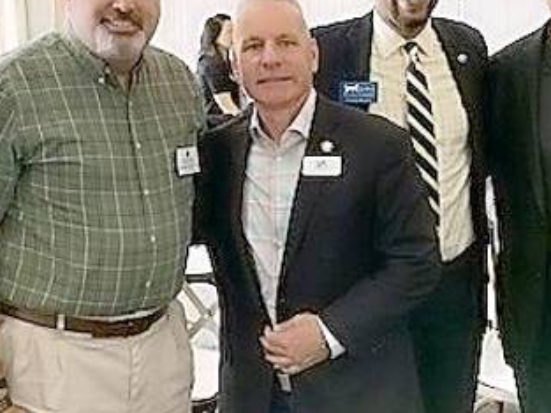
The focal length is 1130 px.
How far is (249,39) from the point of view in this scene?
1961 mm

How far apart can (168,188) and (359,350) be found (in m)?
0.45

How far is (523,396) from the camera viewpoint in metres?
2.47

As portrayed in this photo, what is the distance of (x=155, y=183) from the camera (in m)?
1.94

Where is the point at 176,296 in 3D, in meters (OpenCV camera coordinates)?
(-0.18, 0.16, 2.06)

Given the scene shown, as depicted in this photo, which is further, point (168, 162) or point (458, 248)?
point (458, 248)

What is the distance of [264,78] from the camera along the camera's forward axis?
1966 mm

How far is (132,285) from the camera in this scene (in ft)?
6.35

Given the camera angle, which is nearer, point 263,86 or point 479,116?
point 263,86

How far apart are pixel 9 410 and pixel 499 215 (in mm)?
1111

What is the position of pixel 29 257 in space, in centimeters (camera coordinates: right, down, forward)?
(-41, 9, 190)

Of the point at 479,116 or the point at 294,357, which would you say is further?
the point at 479,116

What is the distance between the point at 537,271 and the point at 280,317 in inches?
24.1

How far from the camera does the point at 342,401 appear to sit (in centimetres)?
203

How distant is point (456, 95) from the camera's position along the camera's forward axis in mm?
2382

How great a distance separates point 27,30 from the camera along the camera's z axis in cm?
1329

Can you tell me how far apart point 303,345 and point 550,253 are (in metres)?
0.65

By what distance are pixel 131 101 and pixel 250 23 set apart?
242 millimetres

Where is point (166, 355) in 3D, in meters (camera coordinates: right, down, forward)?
(-0.20, 0.27, 2.04)

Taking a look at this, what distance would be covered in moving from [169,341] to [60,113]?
1.53 feet

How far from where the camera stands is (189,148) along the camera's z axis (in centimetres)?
201
